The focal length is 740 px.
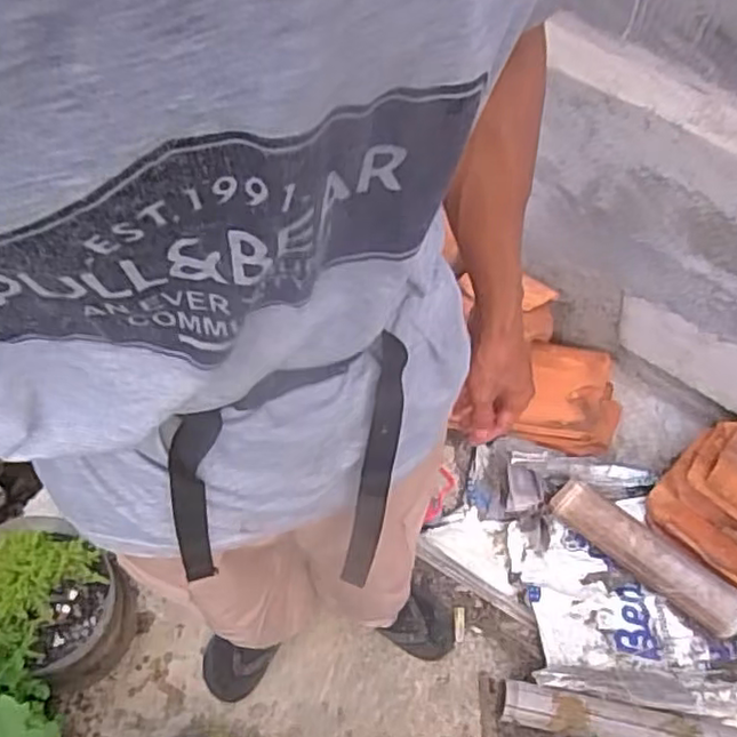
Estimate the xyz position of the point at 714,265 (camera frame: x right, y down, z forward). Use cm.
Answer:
(54.6, -15.7, 122.9)

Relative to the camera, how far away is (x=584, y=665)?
4.126ft

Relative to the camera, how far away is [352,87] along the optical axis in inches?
9.79

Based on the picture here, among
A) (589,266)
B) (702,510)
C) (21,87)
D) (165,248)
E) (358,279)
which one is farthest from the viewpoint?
(589,266)

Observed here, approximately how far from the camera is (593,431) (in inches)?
55.46

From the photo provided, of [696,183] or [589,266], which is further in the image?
[589,266]

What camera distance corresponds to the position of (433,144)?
0.295 metres

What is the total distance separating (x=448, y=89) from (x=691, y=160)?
97.1 centimetres

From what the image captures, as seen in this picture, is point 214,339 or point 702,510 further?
point 702,510

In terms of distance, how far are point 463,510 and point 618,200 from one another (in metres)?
0.612

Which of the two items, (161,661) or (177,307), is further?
(161,661)

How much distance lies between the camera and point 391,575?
0.850 meters

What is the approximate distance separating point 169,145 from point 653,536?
1301 mm

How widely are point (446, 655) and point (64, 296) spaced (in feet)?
3.777

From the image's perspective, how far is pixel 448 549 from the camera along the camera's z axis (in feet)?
4.533

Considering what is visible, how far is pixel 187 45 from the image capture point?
212 mm

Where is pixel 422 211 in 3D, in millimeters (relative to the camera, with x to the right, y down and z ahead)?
(23, -67, 333)

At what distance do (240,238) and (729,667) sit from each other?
1.342 m

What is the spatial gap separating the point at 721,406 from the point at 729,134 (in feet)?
1.833

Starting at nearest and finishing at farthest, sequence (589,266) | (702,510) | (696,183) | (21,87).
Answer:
1. (21,87)
2. (696,183)
3. (702,510)
4. (589,266)

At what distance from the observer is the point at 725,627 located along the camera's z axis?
128.2 centimetres

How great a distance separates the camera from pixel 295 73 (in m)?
0.228

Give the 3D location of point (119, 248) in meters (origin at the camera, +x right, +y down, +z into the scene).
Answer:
(-0.093, -0.044, 0.275)
